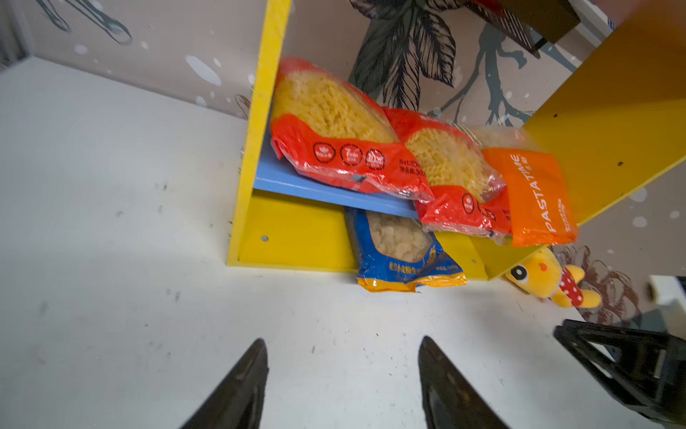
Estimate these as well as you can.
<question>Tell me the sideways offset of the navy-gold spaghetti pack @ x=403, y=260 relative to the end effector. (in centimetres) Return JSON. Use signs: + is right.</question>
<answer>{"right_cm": 9.8}</answer>
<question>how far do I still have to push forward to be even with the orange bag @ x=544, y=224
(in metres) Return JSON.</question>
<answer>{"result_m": 0.224}</answer>
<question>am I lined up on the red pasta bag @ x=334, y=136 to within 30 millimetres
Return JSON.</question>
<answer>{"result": false}</answer>
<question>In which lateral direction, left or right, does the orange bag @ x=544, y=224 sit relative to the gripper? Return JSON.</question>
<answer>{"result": "right"}</answer>
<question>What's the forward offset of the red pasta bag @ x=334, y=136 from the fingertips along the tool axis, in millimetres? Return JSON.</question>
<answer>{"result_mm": 177}</answer>
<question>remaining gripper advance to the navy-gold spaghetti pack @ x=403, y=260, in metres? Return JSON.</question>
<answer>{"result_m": 0.232}</answer>
